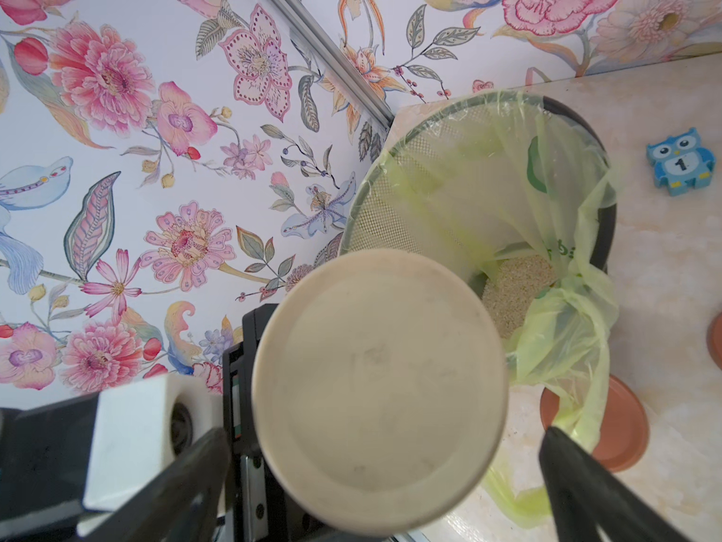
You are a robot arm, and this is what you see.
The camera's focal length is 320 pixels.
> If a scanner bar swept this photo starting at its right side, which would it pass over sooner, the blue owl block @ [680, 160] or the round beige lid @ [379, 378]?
the blue owl block
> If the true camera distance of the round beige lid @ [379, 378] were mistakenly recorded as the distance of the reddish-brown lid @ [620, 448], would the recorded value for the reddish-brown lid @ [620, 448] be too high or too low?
too low
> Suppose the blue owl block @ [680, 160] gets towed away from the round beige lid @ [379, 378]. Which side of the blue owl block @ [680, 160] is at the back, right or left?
left
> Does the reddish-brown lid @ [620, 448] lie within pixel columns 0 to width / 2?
no
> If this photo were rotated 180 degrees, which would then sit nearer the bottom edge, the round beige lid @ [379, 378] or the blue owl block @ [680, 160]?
the blue owl block
